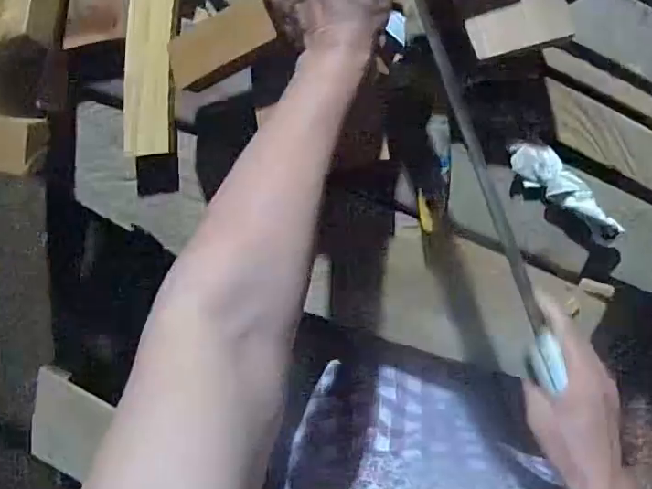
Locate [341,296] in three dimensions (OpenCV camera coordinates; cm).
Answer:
(1.4, 4.9, 53.3)

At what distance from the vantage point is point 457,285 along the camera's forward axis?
19.49 inches

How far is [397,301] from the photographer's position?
20.21 inches

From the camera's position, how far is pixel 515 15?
1.260 feet

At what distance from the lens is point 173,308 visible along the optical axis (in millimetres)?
237

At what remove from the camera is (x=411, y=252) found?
1.649 ft

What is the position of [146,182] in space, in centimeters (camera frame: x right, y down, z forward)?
(-18.0, -6.2, 53.6)

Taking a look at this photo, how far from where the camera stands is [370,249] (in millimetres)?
517

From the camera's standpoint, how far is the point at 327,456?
0.480m

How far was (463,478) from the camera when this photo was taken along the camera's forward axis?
0.410m

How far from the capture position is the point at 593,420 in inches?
13.14
